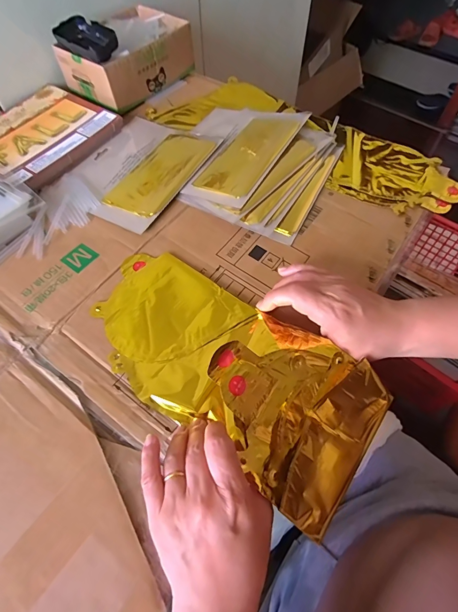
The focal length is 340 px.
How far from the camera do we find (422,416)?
0.636m

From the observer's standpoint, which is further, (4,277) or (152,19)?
(152,19)

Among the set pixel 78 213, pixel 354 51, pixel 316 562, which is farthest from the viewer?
pixel 354 51

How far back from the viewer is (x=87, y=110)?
52.6 cm

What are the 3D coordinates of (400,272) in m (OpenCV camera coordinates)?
(0.394, -0.077, 0.786)

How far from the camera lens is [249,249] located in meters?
0.406

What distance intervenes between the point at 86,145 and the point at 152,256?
0.747 feet

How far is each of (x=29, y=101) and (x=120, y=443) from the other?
21.96 inches

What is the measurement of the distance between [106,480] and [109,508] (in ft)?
0.070

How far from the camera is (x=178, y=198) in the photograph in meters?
0.442

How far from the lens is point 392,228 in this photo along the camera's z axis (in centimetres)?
42.5

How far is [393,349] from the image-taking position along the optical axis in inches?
12.08

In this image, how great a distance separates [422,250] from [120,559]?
90.0cm

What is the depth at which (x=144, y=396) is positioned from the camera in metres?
0.320

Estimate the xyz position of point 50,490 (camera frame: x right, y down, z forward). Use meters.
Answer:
(-0.147, 0.152, 0.283)

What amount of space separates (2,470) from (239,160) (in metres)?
0.416

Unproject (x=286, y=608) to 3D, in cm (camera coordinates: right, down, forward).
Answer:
(5.7, 30.0, 34.0)

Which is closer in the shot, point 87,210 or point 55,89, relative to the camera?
point 87,210

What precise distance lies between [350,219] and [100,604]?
447mm

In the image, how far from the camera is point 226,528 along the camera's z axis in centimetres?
21.9

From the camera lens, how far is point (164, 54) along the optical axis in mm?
544

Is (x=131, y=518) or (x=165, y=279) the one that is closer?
(x=131, y=518)

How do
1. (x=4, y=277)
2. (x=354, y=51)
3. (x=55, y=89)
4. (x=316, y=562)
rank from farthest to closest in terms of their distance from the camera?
(x=354, y=51), (x=55, y=89), (x=4, y=277), (x=316, y=562)
